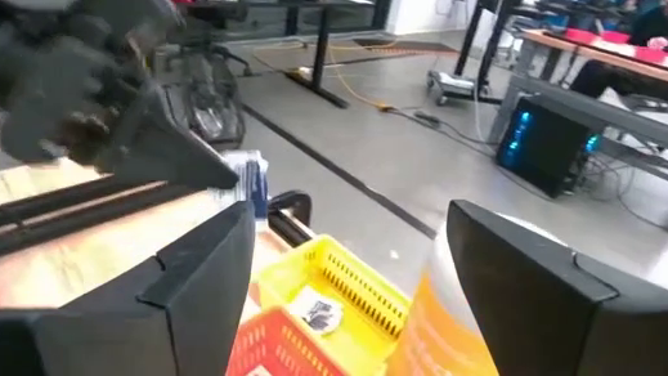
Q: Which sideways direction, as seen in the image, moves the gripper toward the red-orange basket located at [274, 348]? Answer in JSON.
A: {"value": "left"}
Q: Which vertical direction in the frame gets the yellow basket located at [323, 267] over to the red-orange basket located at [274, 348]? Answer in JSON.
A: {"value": "down"}
